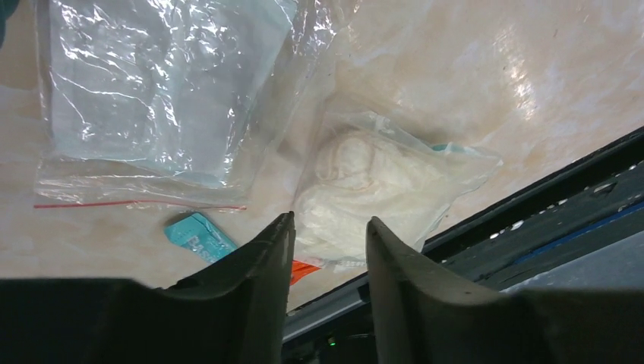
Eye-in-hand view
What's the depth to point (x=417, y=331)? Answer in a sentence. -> Point (x=417, y=331) appears at a camera distance of 6.0 cm.
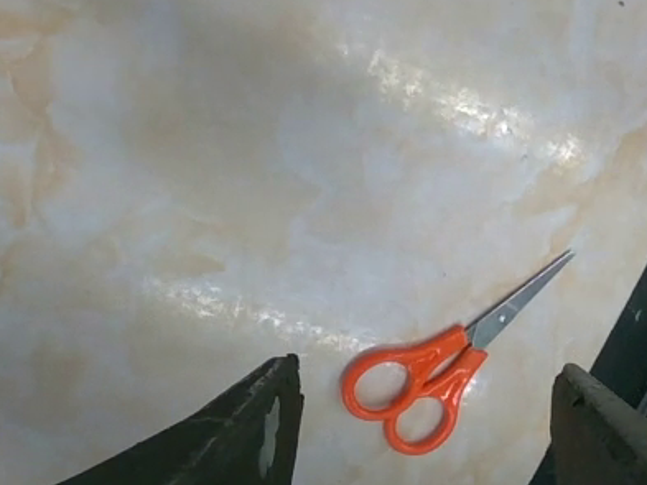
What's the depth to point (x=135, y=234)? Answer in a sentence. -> Point (x=135, y=234) appears at a camera distance of 21.8 cm.
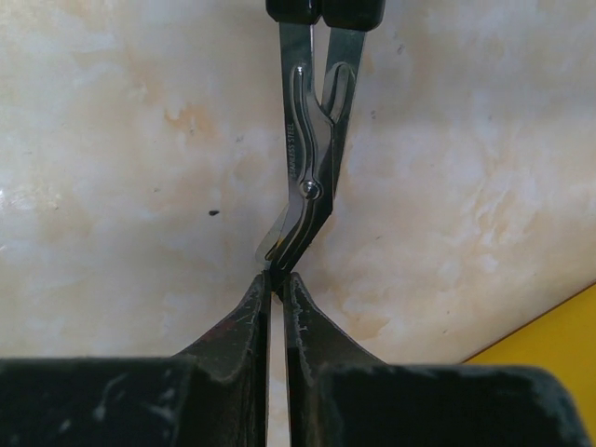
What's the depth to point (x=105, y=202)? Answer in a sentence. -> Point (x=105, y=202) appears at a camera distance of 12.1 cm.
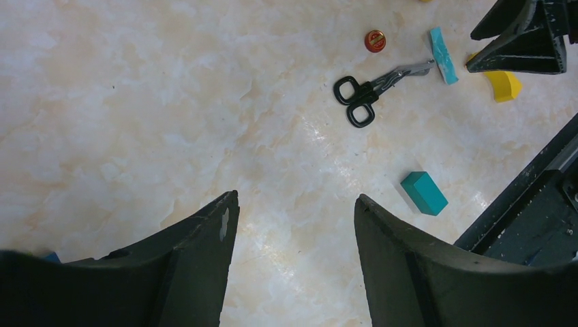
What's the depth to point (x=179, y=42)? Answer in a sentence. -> Point (x=179, y=42) appears at a camera distance of 29.9 cm.
